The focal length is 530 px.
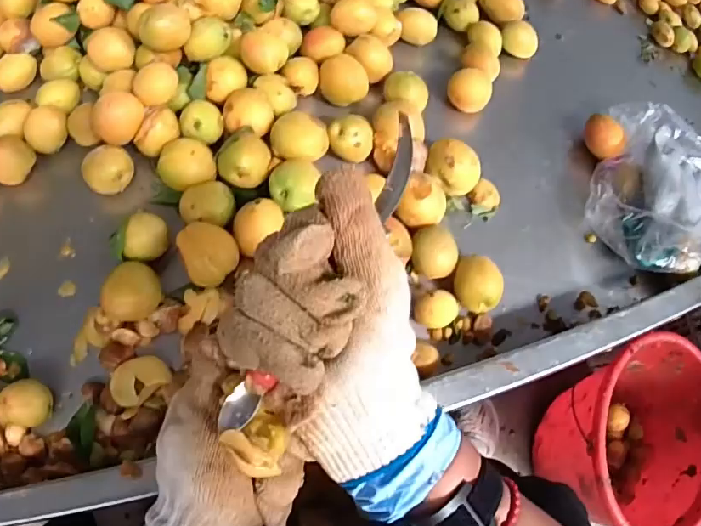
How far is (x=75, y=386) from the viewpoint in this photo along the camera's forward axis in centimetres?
38.4

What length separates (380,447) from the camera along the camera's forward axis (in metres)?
0.244

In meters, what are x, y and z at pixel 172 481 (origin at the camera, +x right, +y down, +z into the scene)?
(-0.091, 0.116, 0.247)

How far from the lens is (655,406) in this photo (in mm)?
815

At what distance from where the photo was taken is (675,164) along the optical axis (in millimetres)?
514

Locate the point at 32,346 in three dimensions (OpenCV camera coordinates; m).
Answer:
(-0.274, 0.068, 0.391)

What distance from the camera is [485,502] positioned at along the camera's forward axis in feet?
0.808

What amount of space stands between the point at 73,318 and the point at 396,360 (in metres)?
0.306

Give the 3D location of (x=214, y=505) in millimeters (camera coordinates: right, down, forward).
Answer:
(-67, 125, 243)

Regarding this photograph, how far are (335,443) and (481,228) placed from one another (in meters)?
0.318

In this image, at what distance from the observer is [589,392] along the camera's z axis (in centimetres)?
73.9

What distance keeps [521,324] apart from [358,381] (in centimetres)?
27.6

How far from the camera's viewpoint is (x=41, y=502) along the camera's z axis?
11.46 inches

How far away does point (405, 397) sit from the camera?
25.1 centimetres

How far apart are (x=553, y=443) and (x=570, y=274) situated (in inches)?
15.45

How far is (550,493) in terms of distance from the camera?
359mm
